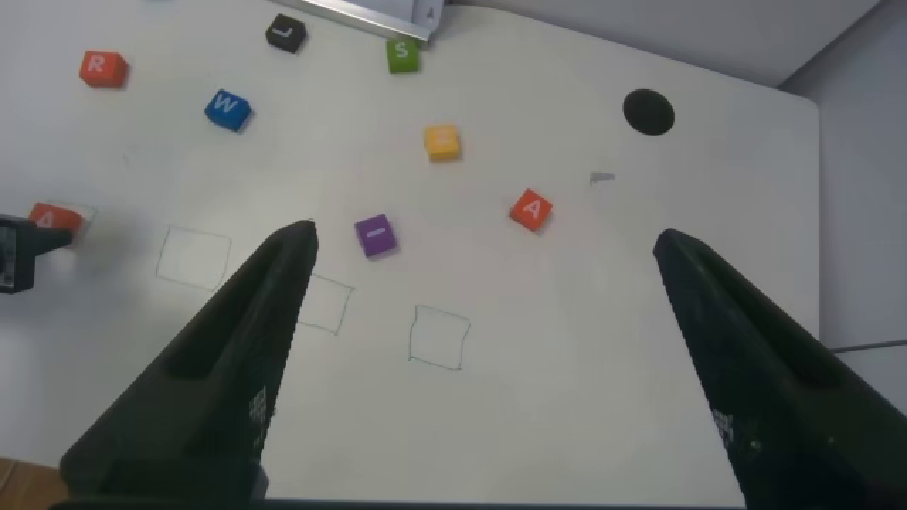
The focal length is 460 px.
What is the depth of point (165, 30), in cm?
47.0
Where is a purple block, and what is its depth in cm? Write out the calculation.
Position in the image: (373, 228)
Endpoints: (369, 218), (382, 253)
Span in pixels = sqrt((382 - 369)^2 + (253 - 218)^2) = 37 px
Actual span ≈ 3.4 cm
Distance from the camera = focal length * actual span / span in pixels = 460 * 3.4 / 37 = 42.3 cm
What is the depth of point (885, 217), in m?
0.426
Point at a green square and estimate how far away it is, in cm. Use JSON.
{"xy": [401, 48], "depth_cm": 47.1}
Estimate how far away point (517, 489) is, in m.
0.380
